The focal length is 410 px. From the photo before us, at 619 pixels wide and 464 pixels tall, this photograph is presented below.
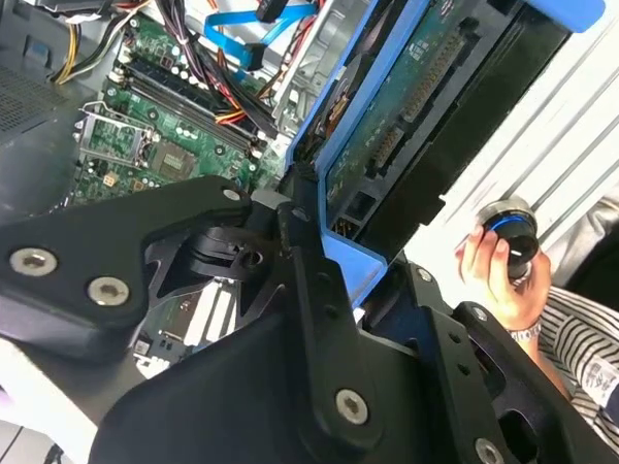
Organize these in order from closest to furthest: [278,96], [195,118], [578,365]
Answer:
[278,96], [195,118], [578,365]

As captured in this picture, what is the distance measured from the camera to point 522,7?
0.09 meters

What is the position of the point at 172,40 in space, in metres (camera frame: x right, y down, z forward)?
(-0.128, -0.179, 0.379)

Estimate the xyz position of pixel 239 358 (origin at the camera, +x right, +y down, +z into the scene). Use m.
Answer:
(-0.012, 0.022, 0.071)

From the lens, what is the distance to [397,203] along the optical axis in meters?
0.12

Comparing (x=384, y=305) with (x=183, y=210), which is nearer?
(x=183, y=210)

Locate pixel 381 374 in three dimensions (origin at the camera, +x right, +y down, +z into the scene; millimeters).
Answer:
(14, 28, 81)

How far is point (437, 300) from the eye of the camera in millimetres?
114

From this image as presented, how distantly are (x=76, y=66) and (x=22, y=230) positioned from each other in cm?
39.5

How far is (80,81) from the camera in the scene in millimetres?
412

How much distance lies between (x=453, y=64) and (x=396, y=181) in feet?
0.11

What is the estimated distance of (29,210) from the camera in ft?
1.32

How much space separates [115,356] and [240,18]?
277mm

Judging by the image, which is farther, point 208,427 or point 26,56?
point 26,56

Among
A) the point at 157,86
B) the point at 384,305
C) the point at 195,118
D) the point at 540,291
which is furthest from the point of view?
the point at 540,291

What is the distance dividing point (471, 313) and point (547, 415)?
0.03 m

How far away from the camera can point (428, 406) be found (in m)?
0.08

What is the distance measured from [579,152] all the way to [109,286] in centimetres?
50.9

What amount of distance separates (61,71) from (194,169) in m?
0.15

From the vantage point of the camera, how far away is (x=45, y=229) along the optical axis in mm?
70

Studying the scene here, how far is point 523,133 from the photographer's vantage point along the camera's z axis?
17.12 inches

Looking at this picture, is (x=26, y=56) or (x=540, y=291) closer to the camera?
(x=26, y=56)

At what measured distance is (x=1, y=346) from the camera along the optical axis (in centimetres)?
6.1
